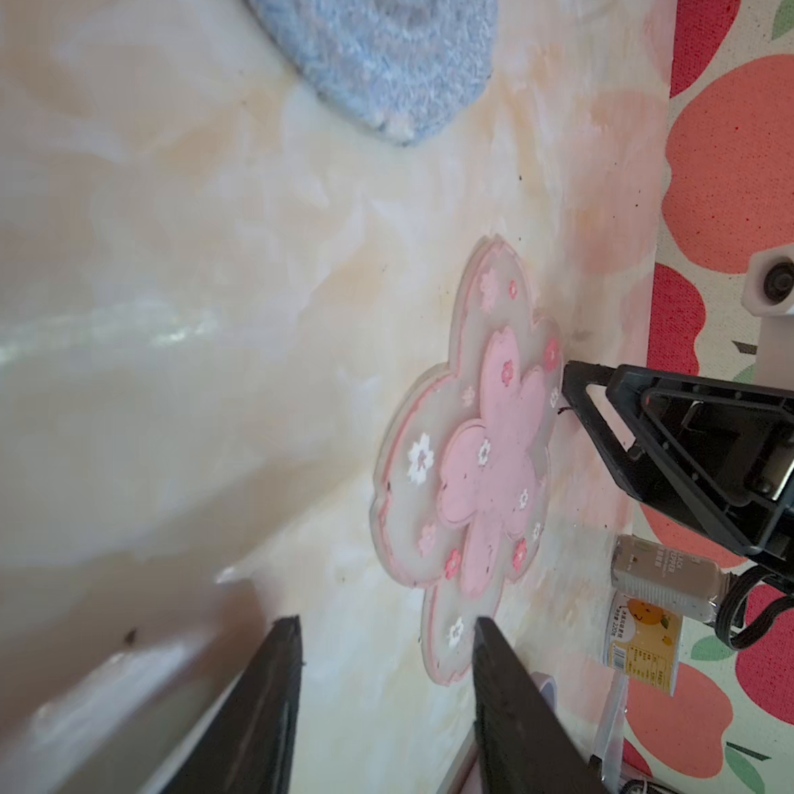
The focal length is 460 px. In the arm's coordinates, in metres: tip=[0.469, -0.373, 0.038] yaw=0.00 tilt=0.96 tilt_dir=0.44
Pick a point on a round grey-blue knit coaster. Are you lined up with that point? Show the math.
Round grey-blue knit coaster: at (389, 43)
Where the gripper would land if it went straight down: (307, 602)
Gap right in the picture ~ 0.016 m
Gap up in the picture ~ 0.118 m
Picture right, in the arm's axes = (cos(yaw), sin(yaw)) = (cos(0.00), sin(0.00)) = (1.000, 0.000)
Picture up, in the arm's axes = (-sin(yaw), cos(yaw)) = (0.000, 1.000)
Move = gap right * picture right + gap up * picture up = 0.016 * (1.000, 0.000) + 0.118 * (0.000, 1.000) = (0.016, 0.118) m
Goal = tip + move = (0.469, -0.373) + (0.016, 0.118) = (0.485, -0.255) m
Distance to move = sqrt(0.016**2 + 0.118**2) = 0.119 m
Lined up (within 0.02 m)? 0.119 >= 0.02, so no
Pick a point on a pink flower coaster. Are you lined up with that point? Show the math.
Pink flower coaster: at (457, 518)
Where the gripper would land if it went straight down: (307, 602)
Gap right in the picture ~ 0.071 m
Gap up in the picture ~ -0.004 m
Picture right, in the arm's axes = (cos(yaw), sin(yaw)) = (cos(0.00), sin(0.00)) = (1.000, 0.000)
Picture up, in the arm's axes = (-sin(yaw), cos(yaw)) = (0.000, 1.000)
Move = gap right * picture right + gap up * picture up = 0.071 * (1.000, 0.000) + (-0.004) * (0.000, 1.000) = (0.071, -0.004) m
Goal = tip + move = (0.469, -0.373) + (0.071, -0.004) = (0.540, -0.377) m
Distance to move = sqrt(0.071**2 + (-0.004)**2) = 0.071 m
Lined up (within 0.02 m)? 0.071 >= 0.02, so no
